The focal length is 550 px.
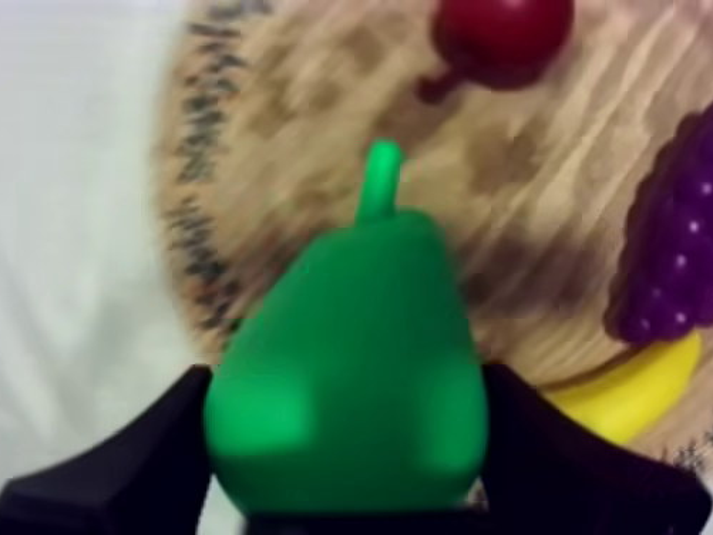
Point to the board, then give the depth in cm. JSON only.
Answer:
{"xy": [281, 155], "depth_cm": 23.2}

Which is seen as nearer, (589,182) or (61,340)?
(589,182)

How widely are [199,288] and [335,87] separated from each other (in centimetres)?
10.8

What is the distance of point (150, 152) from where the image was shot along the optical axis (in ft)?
0.779

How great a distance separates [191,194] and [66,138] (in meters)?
0.091

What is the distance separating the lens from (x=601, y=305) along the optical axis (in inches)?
8.66

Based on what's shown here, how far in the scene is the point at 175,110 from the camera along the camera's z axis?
232mm

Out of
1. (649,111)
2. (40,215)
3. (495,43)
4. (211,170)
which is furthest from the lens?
(40,215)

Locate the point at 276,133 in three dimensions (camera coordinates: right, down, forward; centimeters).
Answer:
(-3.4, -5.8, 23.1)

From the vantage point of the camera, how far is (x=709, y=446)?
0.209 m

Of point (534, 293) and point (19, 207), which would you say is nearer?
point (534, 293)

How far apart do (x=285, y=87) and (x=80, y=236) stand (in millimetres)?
137

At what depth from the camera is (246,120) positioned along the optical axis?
0.230m

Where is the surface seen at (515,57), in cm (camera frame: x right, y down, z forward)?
(5.7, -7.4, 17.9)

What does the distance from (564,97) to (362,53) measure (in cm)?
8.7

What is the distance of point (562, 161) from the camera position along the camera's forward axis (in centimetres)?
21.4

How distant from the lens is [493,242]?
225 millimetres

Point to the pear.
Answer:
(353, 386)

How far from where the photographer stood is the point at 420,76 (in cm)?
21.9
